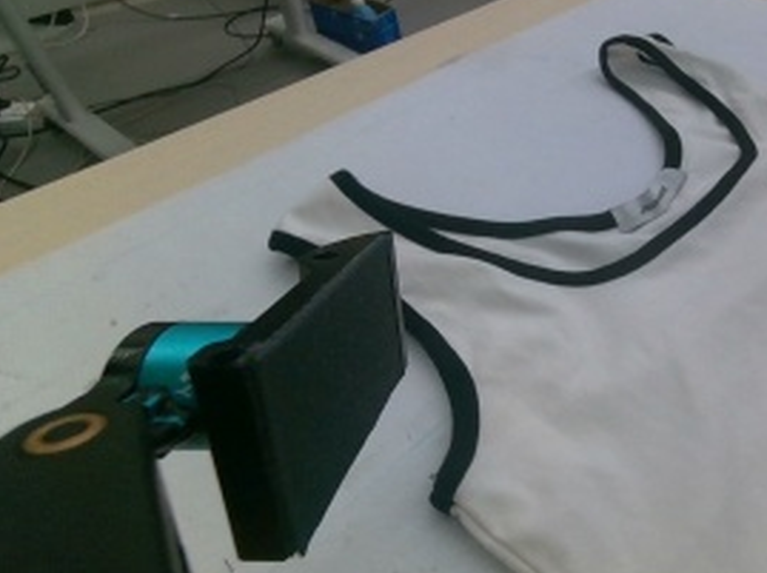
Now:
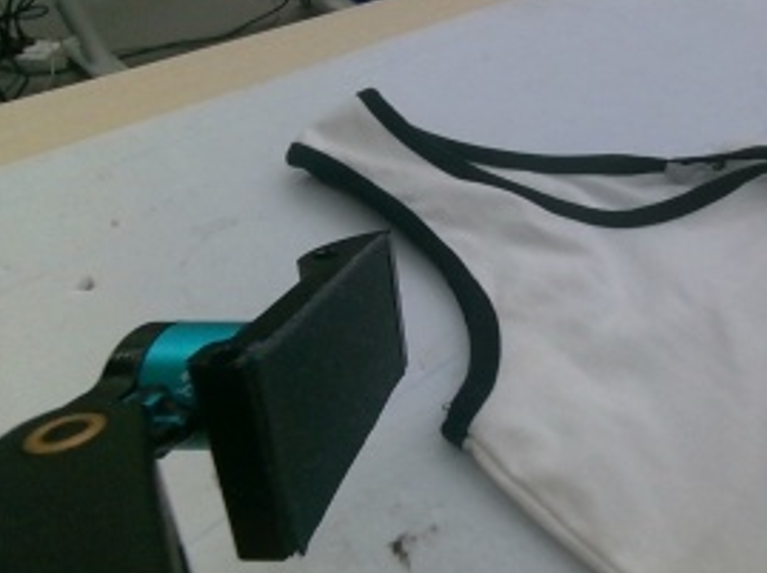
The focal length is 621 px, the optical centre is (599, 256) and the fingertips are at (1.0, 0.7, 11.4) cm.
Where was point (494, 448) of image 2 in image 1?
[478, 514]
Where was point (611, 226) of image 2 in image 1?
[575, 285]
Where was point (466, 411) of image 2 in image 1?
[450, 481]
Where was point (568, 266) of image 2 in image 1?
[538, 328]
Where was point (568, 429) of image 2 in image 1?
[545, 487]
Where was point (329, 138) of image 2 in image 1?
[307, 222]
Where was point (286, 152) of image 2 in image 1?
[268, 239]
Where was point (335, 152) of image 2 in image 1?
[313, 237]
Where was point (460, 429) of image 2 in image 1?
[446, 498]
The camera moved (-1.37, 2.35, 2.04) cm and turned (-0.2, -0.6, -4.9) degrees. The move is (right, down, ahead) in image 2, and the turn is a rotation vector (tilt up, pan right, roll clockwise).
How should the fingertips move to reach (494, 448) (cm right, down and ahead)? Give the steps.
In image 1: (478, 514)
Lens distortion: small
Without the rotation = (478, 514) rotated by (0.2, 0.6, 4.9) degrees = (463, 500)
Shift in y = 500 - 448 = 52 px
Pixels from centre = 500 - 256 = 244 px
Depth = (focal length * move down - pixels from centre * move ahead) / shift = (621 * 2.35 - 244 * 2.04) / 52 = (1459.35 - 497.76) / 52 = 961.59 / 52 = 18.5 cm
Right of the camera = (x - centre x) * depth / focal length = (494 - 599) * 18.5 / 621 = -3.1 cm
Down from the camera = (y - centre y) * depth / focal length = (448 - 256) * 18.5 / 621 = 5.7 cm
Offset = (right, down, depth) - fingertips = (-3.1, 5.7, 18.5) - (1.0, 0.7, 11.4) = (-4.1, 5.0, 7.1) cm
Between the fingers? no
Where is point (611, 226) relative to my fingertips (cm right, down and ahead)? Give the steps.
In image 1: (575, 285)
Lens distortion: small
Without the rotation = (575, 285) rotated by (0.2, 0.6, 4.9) degrees = (579, 281)
Shift in y = 281 - 226 = 55 px
Pixels from centre = 281 - 256 = 25 px
Depth = (focal length * move down - pixels from centre * move ahead) / shift = (621 * 2.35 - 25 * 2.04) / 55 = (1459.35 - 51) / 55 = 1408.35 / 55 = 25.6 cm
Right of the camera = (x - centre x) * depth / focal length = (611 - 599) * 25.6 / 621 = 0.5 cm
Down from the camera = (y - centre y) * depth / focal length = (226 - 256) * 25.6 / 621 = -1.2 cm
Offset = (right, down, depth) - fingertips = (0.5, -1.2, 25.6) - (1.0, 0.7, 11.4) = (-0.5, -1.9, 14.2) cm
Between the fingers? no
